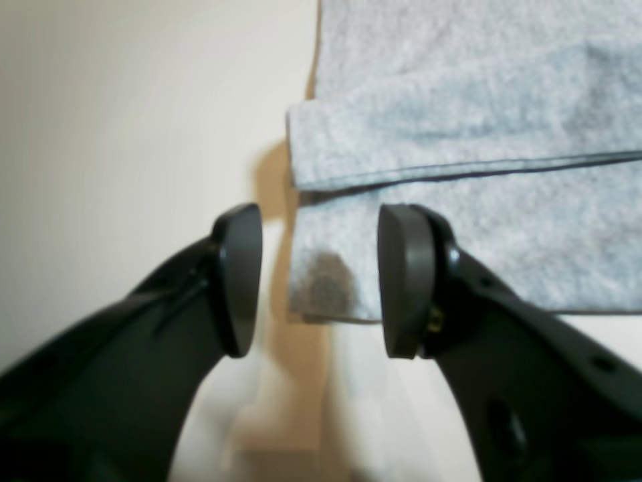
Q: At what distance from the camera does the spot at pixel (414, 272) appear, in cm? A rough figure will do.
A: From the viewpoint of this photo, the spot at pixel (414, 272) is 8 centimeters away.
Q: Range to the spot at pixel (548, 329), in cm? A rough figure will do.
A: Looking through the camera, the spot at pixel (548, 329) is about 6 centimeters away.
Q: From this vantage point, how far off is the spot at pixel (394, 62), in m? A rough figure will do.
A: In camera coordinates, the spot at pixel (394, 62) has a depth of 0.18 meters.
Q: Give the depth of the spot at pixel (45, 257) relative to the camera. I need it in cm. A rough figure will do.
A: The spot at pixel (45, 257) appears at a camera distance of 22 centimeters.
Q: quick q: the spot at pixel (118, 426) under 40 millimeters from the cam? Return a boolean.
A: false
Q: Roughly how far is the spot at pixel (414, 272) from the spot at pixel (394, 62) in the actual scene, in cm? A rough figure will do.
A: The direct distance between the spot at pixel (414, 272) and the spot at pixel (394, 62) works out to 14 centimeters.
